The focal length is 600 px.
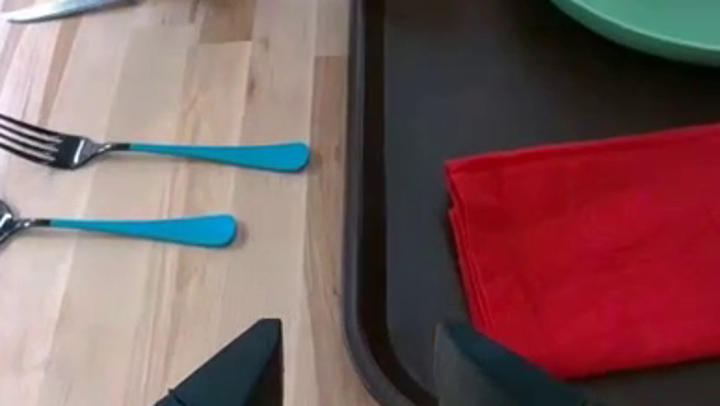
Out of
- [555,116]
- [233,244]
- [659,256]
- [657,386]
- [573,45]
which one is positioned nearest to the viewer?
[657,386]

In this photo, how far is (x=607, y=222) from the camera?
310 millimetres

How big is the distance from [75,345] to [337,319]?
0.453ft

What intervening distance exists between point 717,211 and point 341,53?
0.233 m

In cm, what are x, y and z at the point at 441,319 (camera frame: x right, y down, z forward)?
(4.0, 5.7, 29.7)

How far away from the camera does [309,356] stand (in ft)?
0.952

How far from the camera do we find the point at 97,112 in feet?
1.268

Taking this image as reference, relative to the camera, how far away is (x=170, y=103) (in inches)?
15.22

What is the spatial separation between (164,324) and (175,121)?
13.8 centimetres

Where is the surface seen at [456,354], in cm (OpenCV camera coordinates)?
(1.4, 2.3, 9.1)

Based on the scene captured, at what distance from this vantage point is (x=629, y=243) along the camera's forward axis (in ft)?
0.998

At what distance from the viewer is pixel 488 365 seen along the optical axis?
8.4cm

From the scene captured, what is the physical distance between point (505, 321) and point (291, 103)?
0.188 meters

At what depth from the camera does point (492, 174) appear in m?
0.319

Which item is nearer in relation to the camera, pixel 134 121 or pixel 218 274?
pixel 218 274

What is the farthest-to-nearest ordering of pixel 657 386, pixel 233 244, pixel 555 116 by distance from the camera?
pixel 555 116, pixel 233 244, pixel 657 386

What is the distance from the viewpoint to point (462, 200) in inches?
12.28

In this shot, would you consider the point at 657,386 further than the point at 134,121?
No

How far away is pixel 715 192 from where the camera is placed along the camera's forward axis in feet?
1.042

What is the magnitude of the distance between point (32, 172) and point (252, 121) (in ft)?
0.463

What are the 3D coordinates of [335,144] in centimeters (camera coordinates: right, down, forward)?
(-1.5, -3.4, 36.0)

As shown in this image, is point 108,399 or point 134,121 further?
point 134,121

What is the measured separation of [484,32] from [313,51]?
0.110 m
